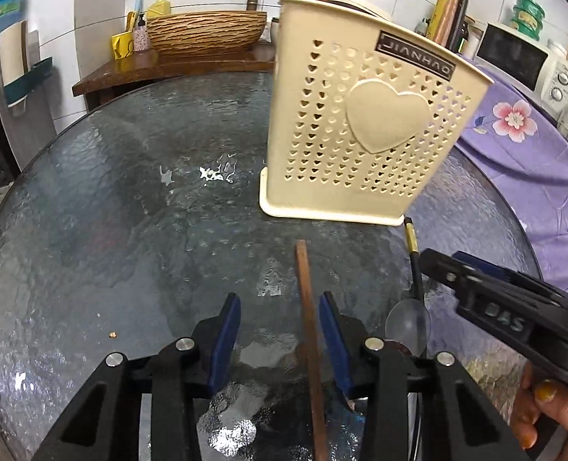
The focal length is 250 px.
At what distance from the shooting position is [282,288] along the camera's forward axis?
0.159 meters

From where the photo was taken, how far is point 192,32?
45.5cm

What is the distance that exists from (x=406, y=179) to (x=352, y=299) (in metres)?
0.101

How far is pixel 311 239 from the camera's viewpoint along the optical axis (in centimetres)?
18.8

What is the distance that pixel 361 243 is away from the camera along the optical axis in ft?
0.636

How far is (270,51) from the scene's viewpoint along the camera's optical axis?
25.88 inches

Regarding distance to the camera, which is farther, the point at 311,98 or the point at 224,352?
the point at 311,98

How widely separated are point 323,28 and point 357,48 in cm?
2.0

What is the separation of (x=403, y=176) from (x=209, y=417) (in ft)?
0.673

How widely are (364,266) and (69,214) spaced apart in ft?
0.875

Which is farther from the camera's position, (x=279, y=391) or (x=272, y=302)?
(x=272, y=302)

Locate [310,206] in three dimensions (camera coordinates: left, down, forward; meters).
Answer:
(-0.021, -0.019, 0.194)

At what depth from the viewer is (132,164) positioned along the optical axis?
0.713 feet

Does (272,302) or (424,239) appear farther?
(424,239)

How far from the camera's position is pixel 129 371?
62mm

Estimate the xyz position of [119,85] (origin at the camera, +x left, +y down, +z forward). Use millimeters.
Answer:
(470, -420, 495)

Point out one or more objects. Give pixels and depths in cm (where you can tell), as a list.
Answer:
- glass table [122,225]
- cream utensil holder [366,125]: 13.2 cm
- brown chopstick [311,349]: 13.6 cm

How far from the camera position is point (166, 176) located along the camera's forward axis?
0.212 metres
